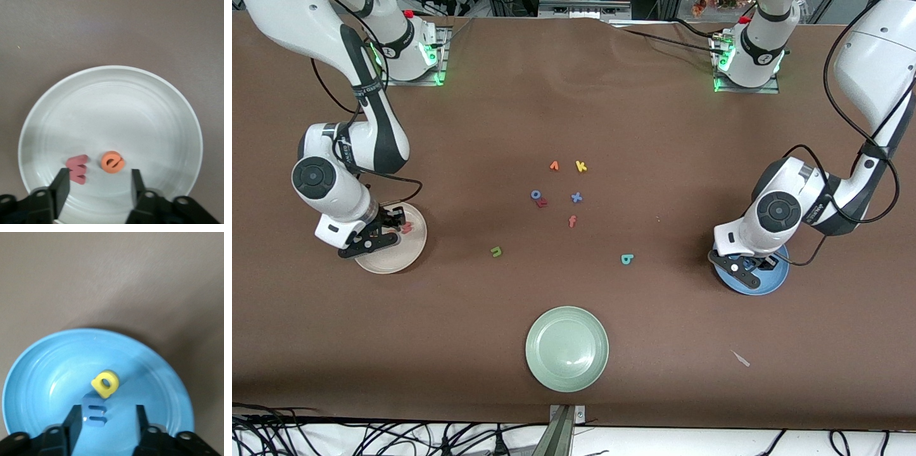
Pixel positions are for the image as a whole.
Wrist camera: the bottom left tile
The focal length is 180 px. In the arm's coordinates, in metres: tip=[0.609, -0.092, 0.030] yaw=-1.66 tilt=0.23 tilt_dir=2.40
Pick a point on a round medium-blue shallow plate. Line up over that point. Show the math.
Round medium-blue shallow plate: at (39, 367)
Going straight down, the gripper lands at: (113, 396)
Error right in the image ≈ -0.078 m
Error up in the image ≈ 0.033 m
Image right, in the arm's axes = (cos(yaw), sin(yaw)) = (cos(-1.66), sin(-1.66)) = (-0.089, -0.996)
Image up, in the arm's axes = (-sin(yaw), cos(yaw)) = (0.996, -0.089)
Move = error right · image right + error up · image up = -0.078 · (-0.089, -0.996) + 0.033 · (0.996, -0.089) = (0.040, 0.075) m
Target = tip + move = (0.609, -0.092) + (0.040, 0.075) = (0.649, -0.017) m
Length of the move = √(0.040² + 0.075²) = 0.085 m
Lined up already (within 0.02 m)? 0.085 ≥ 0.02, so no
